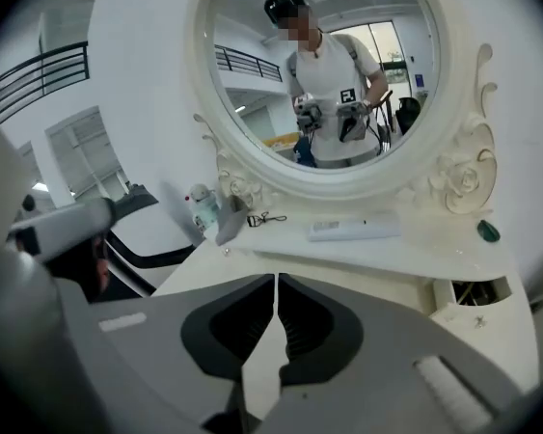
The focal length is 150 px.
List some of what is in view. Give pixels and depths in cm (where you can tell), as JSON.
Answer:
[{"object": "long white tube", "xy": [355, 226], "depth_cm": 24.8}, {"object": "eyelash curler", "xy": [265, 219], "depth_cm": 38.8}, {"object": "oval mirror", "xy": [326, 68]}]

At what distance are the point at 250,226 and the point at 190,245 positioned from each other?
541mm

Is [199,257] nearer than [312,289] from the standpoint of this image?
No

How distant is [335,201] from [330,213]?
3.5 centimetres

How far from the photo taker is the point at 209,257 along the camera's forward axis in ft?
1.580

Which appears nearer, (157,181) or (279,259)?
(279,259)

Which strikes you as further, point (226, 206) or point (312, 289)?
point (226, 206)

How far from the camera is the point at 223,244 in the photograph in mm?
369

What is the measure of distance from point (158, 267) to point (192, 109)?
0.637 meters

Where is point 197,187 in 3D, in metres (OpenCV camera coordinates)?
(-0.247, -0.094, 0.451)

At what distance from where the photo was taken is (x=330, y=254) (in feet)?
0.807

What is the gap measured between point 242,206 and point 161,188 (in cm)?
70.5

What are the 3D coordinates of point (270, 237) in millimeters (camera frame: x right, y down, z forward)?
(-2, 48, 334)

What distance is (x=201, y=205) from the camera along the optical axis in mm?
467

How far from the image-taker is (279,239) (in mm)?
320

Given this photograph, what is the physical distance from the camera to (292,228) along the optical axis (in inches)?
13.22

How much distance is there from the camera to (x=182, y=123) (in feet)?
1.178

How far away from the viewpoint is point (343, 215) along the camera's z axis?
0.286 metres
